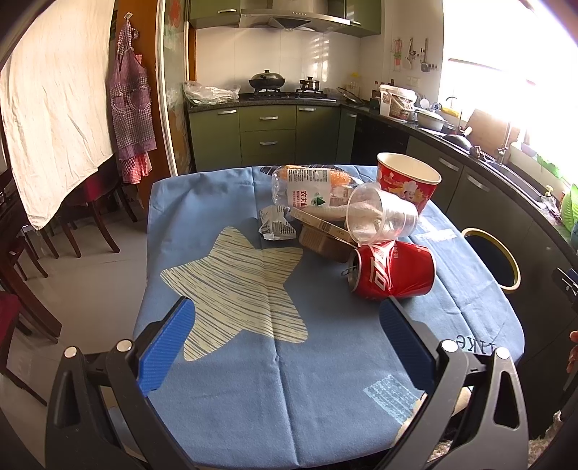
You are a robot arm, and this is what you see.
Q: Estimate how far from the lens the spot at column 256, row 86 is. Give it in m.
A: about 1.602 meters
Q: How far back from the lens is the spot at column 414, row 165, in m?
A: about 0.399 meters
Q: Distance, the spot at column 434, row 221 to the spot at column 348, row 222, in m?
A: about 0.260 meters
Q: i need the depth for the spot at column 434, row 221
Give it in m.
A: about 0.408 meters
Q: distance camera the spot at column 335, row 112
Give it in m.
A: about 1.673 meters
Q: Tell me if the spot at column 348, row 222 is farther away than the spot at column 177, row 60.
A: nope
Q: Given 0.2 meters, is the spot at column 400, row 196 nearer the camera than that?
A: nope
